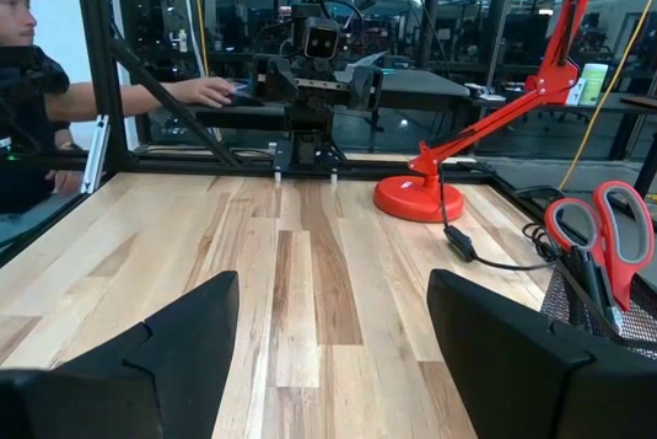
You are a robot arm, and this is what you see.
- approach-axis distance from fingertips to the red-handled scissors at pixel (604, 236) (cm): 19
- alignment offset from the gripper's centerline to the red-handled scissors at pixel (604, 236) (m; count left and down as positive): (-0.23, 0.07)
